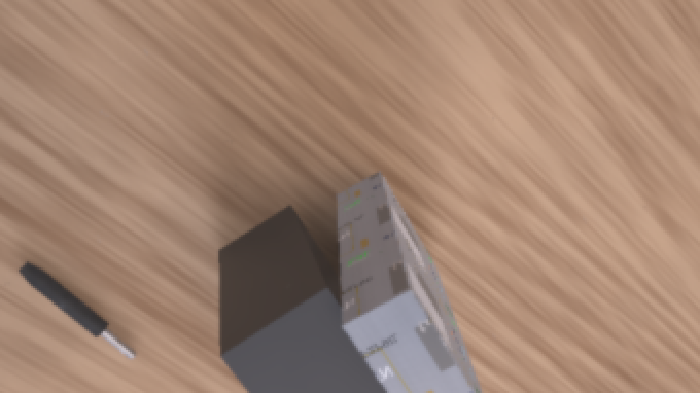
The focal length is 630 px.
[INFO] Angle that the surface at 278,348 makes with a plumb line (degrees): 90
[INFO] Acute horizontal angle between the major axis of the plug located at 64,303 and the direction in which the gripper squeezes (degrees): 50
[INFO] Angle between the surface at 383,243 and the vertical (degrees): 0
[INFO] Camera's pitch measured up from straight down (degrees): 18
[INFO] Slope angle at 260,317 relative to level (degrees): 89
